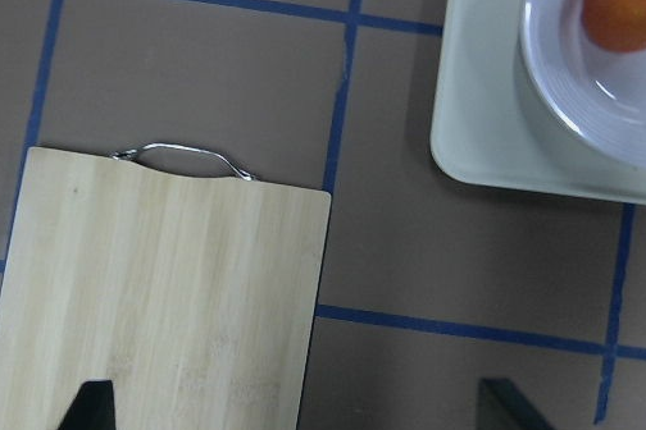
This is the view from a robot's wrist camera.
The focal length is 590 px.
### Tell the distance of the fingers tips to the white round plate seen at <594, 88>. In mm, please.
I'd put it at 438 mm.

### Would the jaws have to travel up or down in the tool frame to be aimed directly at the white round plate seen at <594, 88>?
Move up.

